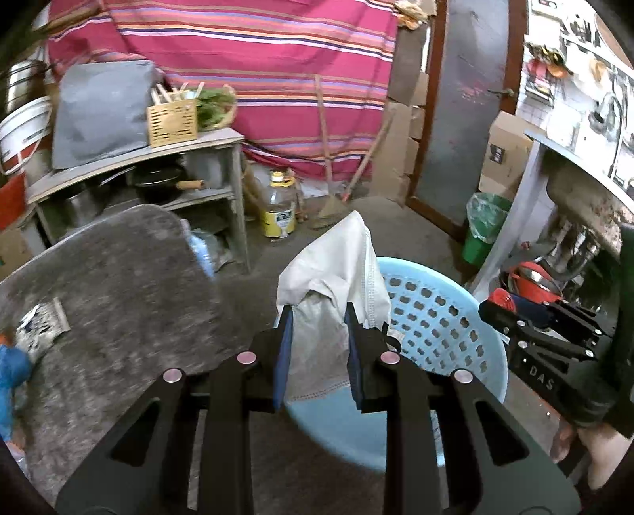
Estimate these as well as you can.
nearest pick (the grey table seen at [119, 269], the crumpled white cloth-like wrapper seen at [337, 273]): The crumpled white cloth-like wrapper
the spot at [358, 180] or the light blue perforated basket seen at [436, 329] farther away: The spot at [358, 180]
sensor-to-spot at [352, 159] distance: 1.433 metres
more distant of the spot at [347, 132] / the spot at [373, 185]: The spot at [373, 185]
